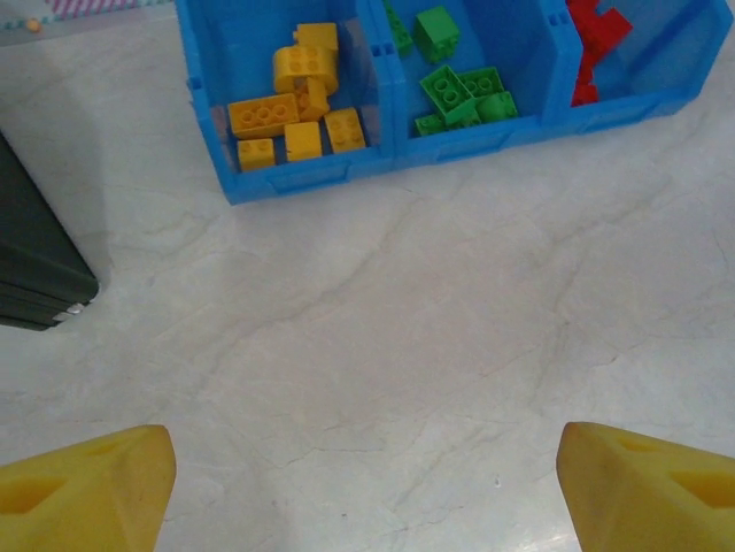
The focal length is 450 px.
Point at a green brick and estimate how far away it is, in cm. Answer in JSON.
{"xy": [434, 28], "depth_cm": 45.5}
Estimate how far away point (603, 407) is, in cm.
41.4
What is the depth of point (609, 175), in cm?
46.8
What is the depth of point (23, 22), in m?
0.483
